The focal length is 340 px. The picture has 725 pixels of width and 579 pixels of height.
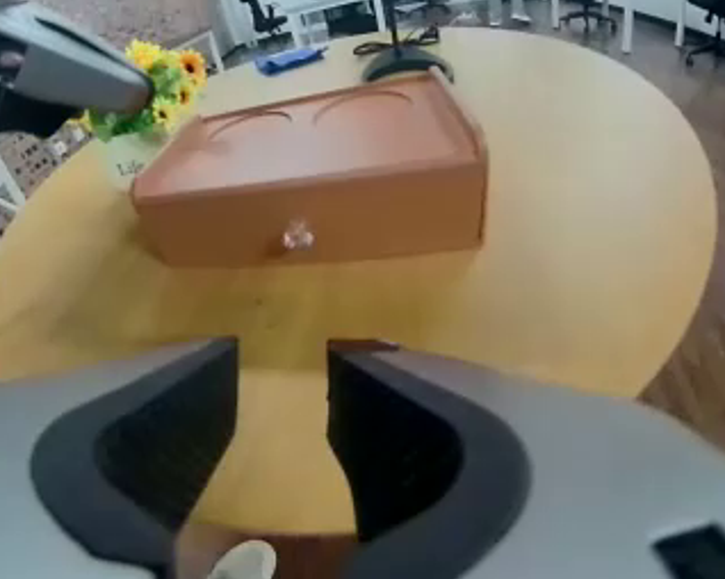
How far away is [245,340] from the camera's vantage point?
7.89 inches

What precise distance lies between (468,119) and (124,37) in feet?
11.45

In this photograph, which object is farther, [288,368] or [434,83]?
[434,83]

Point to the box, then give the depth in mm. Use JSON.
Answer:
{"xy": [315, 176], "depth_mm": 188}

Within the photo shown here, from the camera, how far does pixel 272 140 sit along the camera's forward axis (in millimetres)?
225

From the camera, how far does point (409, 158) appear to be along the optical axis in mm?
185

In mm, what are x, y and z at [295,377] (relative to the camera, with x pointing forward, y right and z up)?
(184, -34, -47)

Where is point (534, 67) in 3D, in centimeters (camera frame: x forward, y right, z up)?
(41.1, 26.2, 29.0)

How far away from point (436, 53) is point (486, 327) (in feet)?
1.73

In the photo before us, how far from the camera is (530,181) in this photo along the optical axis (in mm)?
260

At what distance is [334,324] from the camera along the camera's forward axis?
202 mm

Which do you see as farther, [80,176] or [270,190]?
[80,176]

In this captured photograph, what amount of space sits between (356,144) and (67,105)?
0.567 ft

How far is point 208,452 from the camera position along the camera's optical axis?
0.10 m

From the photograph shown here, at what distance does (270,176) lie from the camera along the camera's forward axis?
195 mm

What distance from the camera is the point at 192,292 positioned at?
227mm

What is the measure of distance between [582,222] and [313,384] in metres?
0.20

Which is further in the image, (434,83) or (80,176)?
(80,176)
